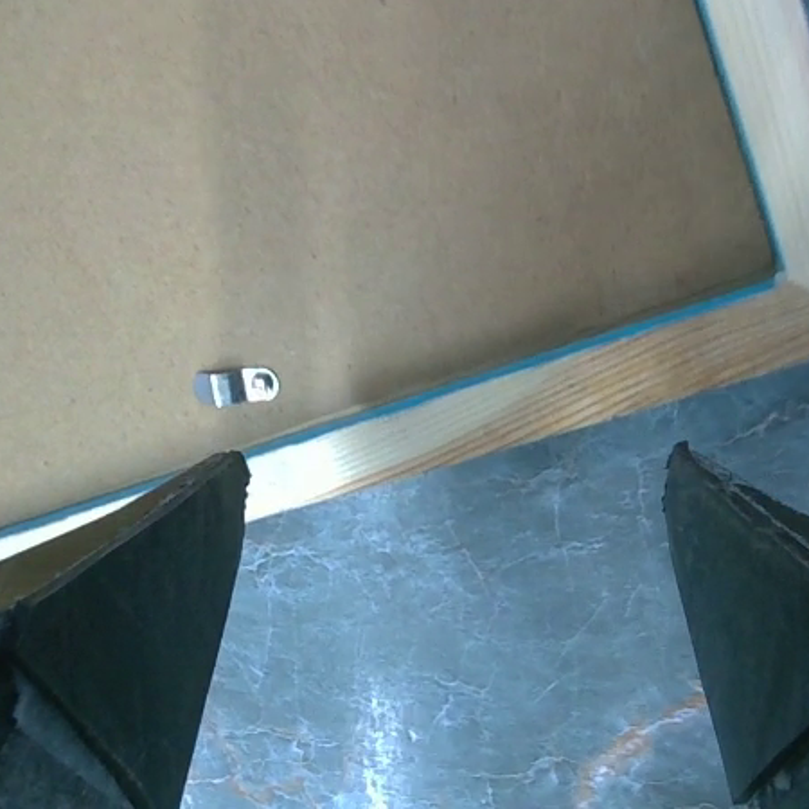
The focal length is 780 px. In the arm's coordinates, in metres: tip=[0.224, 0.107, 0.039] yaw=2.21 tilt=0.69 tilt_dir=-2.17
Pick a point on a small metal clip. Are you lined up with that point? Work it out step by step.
Small metal clip: pixel (229, 387)
Going straight down, the gripper lands at: (469, 447)
Gap right in the image: about -0.063 m
Gap up in the image: about 0.006 m
Image right, in the arm's axes = (cos(yaw), sin(yaw)) = (cos(2.21), sin(2.21)) = (-0.597, 0.803)
Image up, in the arm's axes = (-sin(yaw), cos(yaw)) = (-0.803, -0.597)
Move = gap right * image right + gap up * image up = -0.063 * (-0.597, 0.803) + 0.006 * (-0.803, -0.597) = (0.033, -0.054) m
Target = tip + move = (0.224, 0.107) + (0.033, -0.054) = (0.257, 0.053) m
Length of the move = sqrt(0.033^2 + (-0.054)^2) = 0.063 m
Lined up (within 0.02 m)? 0.063 >= 0.02, so no
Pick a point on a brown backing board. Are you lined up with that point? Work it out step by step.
Brown backing board: pixel (114, 169)
Going straight down, the gripper lands at: (469, 447)
Gap right in the image: about -0.089 m
Gap up in the image: about 0.056 m
Image right, in the arm's axes = (cos(yaw), sin(yaw)) = (cos(2.21), sin(2.21)) = (-0.597, 0.803)
Image up, in the arm's axes = (-sin(yaw), cos(yaw)) = (-0.803, -0.597)
Move = gap right * image right + gap up * image up = -0.089 * (-0.597, 0.803) + 0.056 * (-0.803, -0.597) = (0.008, -0.105) m
Target = tip + move = (0.224, 0.107) + (0.008, -0.105) = (0.232, 0.002) m
Length of the move = sqrt(0.008^2 + (-0.105)^2) = 0.105 m
Lined up (within 0.02 m)? 0.105 >= 0.02, so no
